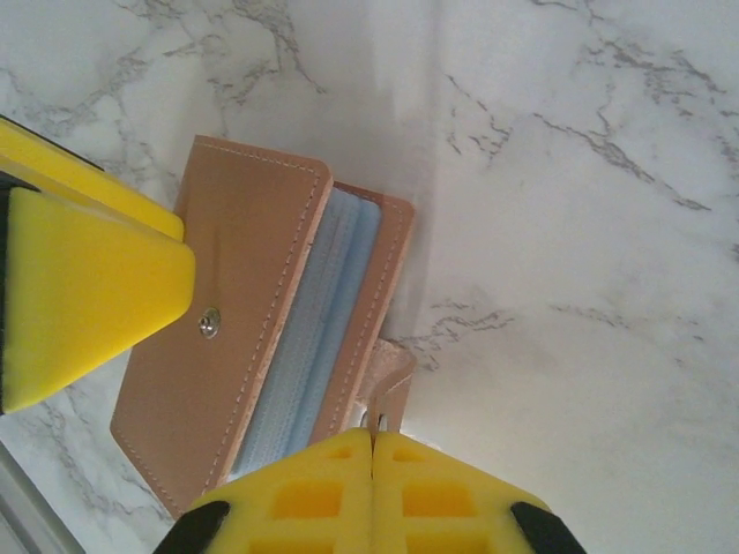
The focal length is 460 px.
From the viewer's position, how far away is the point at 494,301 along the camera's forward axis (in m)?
0.124

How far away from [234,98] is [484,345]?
0.405 ft

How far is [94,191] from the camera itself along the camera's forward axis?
0.124m

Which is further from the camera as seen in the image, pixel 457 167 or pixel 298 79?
pixel 298 79

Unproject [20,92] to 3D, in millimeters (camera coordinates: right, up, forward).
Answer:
(-172, 93, 222)

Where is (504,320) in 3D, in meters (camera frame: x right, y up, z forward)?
(0.036, -0.011, 0.123)

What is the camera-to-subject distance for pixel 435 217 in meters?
0.132

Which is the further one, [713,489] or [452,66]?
[452,66]

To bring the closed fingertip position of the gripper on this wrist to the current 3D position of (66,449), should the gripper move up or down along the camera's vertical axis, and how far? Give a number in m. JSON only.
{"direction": "down", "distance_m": 0.038}

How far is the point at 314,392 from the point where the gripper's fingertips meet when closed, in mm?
37

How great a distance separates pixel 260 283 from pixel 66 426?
145 millimetres

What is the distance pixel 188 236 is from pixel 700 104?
14.2 cm

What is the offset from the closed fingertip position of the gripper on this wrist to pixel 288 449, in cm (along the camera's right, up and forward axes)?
(-2.3, -1.1, 3.3)

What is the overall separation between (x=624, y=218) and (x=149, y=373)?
5.69 inches

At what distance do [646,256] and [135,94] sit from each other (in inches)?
7.69

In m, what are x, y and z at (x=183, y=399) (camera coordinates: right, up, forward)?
(-0.054, -0.035, 0.132)

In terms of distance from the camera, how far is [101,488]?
0.186 metres

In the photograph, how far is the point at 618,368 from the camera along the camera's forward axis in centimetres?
11.1

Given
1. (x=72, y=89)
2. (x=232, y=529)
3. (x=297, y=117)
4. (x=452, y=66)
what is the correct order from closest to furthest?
(x=232, y=529)
(x=452, y=66)
(x=297, y=117)
(x=72, y=89)

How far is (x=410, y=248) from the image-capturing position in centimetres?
13.5

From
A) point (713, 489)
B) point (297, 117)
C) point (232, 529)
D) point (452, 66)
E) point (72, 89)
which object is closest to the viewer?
point (232, 529)

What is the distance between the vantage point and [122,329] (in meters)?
0.080

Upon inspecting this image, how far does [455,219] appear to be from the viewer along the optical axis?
12.9 centimetres

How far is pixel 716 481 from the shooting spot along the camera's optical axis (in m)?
0.102

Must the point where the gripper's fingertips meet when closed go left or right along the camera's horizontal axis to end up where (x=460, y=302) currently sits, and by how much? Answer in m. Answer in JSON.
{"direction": "right", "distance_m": 0.025}

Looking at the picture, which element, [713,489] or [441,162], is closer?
[713,489]

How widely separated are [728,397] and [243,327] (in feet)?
0.382
